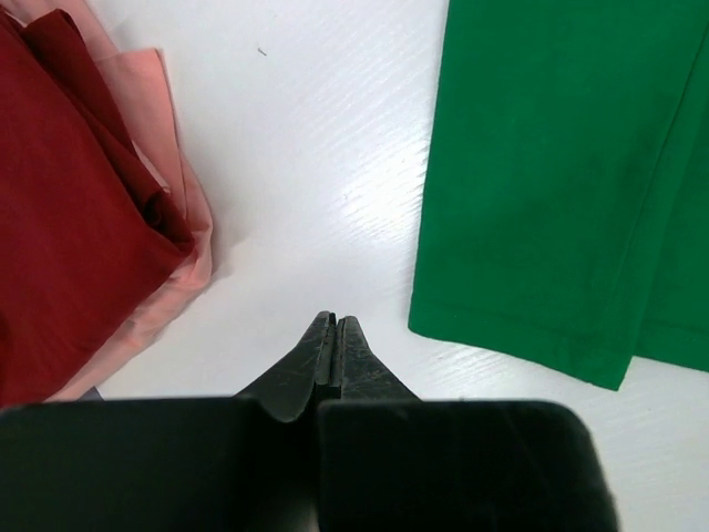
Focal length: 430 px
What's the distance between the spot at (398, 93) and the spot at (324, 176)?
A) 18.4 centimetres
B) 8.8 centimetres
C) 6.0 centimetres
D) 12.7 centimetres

C) 6.0 centimetres

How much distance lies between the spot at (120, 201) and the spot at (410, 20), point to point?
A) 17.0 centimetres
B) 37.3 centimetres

A) 17.0 centimetres

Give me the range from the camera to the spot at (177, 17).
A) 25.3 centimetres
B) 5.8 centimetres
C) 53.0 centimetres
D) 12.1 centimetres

A) 25.3 centimetres

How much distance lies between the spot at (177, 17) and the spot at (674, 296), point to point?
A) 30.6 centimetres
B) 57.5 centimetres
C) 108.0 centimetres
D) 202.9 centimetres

A) 30.6 centimetres

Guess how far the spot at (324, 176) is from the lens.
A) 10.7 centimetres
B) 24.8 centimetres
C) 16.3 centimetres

B) 24.8 centimetres

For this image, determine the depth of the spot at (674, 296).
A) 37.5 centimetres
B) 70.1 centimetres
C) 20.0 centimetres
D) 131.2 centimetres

C) 20.0 centimetres

